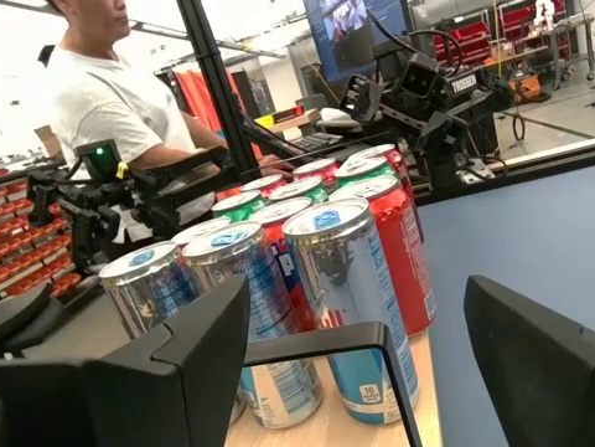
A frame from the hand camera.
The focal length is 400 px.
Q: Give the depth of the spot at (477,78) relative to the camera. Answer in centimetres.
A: 74.3 centimetres
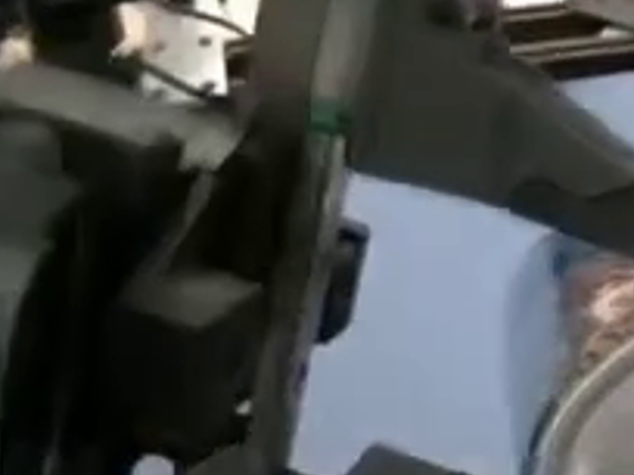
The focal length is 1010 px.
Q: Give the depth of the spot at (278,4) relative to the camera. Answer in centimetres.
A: 15.1 centimetres
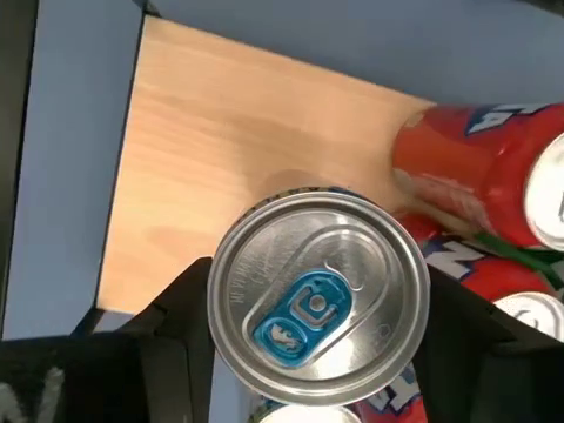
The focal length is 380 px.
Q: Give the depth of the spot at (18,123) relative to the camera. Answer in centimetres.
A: 10.6 centimetres
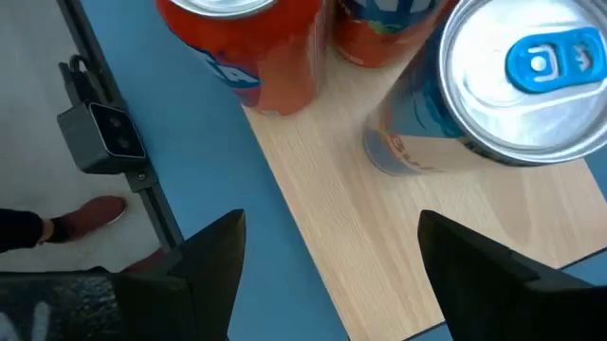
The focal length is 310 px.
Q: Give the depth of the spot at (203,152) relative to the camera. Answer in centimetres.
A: 25.6 centimetres
